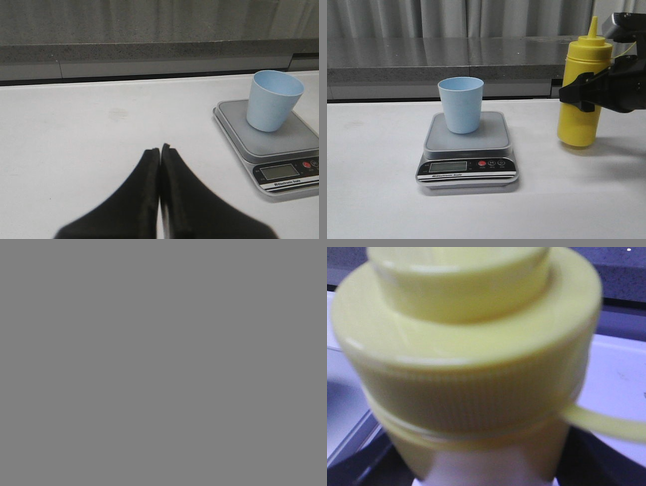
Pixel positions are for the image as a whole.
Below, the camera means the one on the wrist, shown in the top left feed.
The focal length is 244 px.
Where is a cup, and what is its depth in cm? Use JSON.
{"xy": [273, 102], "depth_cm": 36.7}
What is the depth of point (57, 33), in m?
0.561
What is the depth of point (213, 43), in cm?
57.4
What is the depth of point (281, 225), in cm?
31.8
